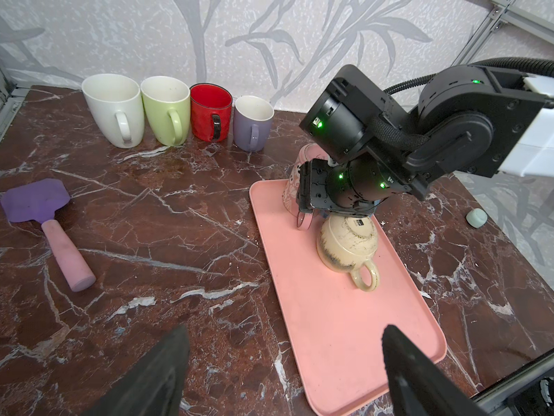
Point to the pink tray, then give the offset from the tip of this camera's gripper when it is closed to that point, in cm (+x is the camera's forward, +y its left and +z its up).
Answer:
[346, 342], offset (26.0, -10.3, -14.3)

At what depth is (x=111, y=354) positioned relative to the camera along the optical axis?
0.29 metres

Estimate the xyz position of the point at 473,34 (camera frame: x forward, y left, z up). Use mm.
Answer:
(694, -614, 505)

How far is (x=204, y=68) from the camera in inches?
23.65

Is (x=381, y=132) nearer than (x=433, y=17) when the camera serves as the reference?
Yes

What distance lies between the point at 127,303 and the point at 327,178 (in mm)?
311

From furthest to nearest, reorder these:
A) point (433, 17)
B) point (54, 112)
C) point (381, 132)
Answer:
point (433, 17) > point (54, 112) > point (381, 132)

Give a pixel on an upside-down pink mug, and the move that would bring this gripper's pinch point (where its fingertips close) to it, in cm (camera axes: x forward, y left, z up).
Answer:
(290, 180), offset (35.4, -2.3, 9.9)

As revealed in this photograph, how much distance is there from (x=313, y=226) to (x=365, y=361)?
0.23 m

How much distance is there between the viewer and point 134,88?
437 millimetres

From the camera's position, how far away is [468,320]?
43.2 centimetres

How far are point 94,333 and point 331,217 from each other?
13.89 inches

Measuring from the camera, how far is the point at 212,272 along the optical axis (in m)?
0.37

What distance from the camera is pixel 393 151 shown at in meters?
0.21

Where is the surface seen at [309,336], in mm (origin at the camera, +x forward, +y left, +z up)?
(348, -50, -179)

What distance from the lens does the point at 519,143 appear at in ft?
0.53

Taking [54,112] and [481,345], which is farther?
[54,112]

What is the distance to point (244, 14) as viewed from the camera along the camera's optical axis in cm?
53.9

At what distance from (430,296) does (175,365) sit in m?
0.51
